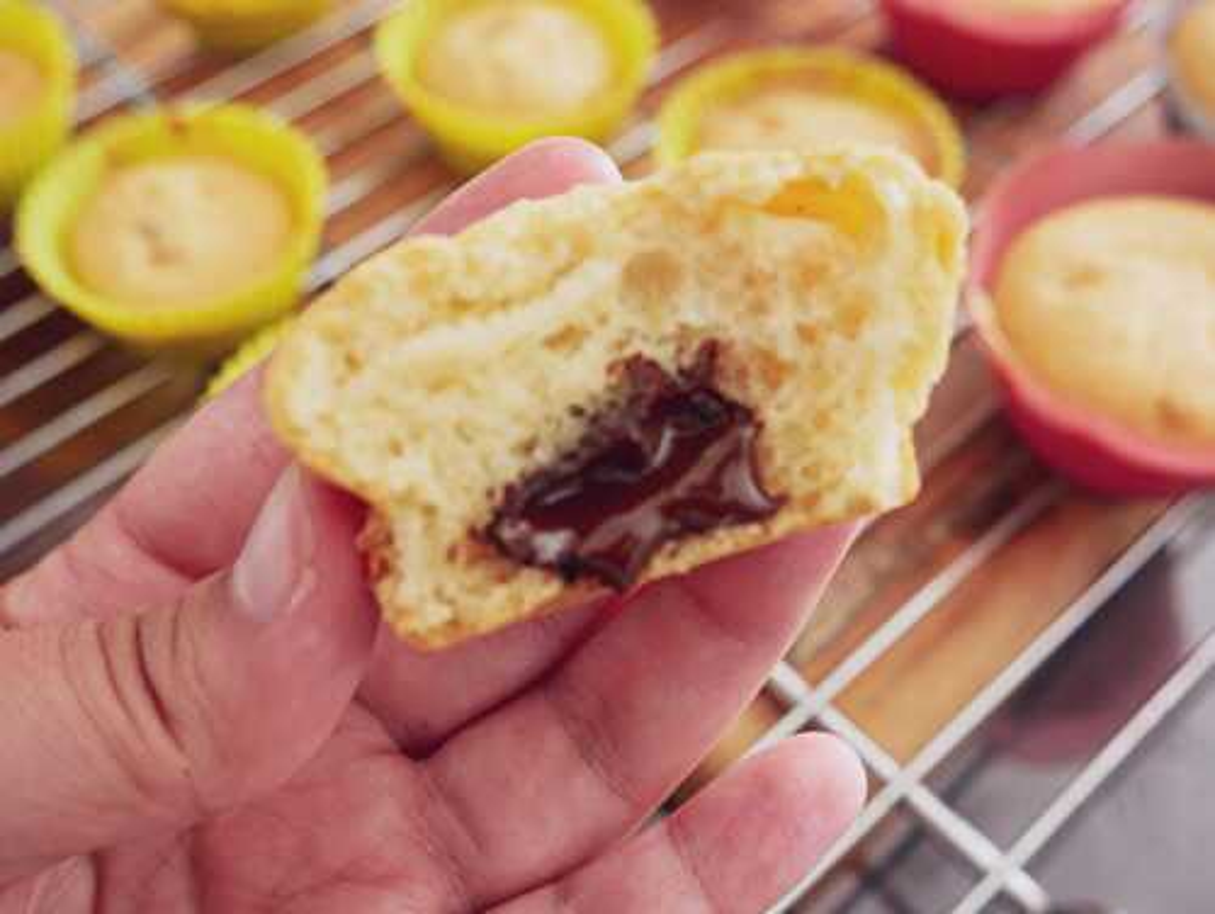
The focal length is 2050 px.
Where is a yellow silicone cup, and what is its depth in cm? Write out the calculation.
Position in the image: (171, 142)
Endpoints: (18, 249), (324, 195)
Span in the image = √((324 − 18)² + (249 − 195)²) = 311 px
Real span ≈ 6.9 cm
Depth = focal length × real span / span in the image = 2050 × 6.9 / 311 = 45.5 cm
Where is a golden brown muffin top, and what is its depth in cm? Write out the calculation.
Position in the image: (807, 122)
Endpoints: (705, 115), (929, 137)
Span in the image = √((929 − 705)² + (137 − 115)²) = 225 px
Real span ≈ 5.3 cm
Depth = focal length × real span / span in the image = 2050 × 5.3 / 225 = 48.3 cm
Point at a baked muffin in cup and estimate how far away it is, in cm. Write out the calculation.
Position in the image: (178, 227)
Endpoints: (18, 251), (324, 200)
Span in the image = √((324 − 18)² + (251 − 200)²) = 310 px
Real span ≈ 6.8 cm
Depth = focal length × real span / span in the image = 2050 × 6.8 / 310 = 45.0 cm
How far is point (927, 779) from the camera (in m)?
0.385
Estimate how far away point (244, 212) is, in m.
0.459
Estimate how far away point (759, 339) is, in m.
0.292
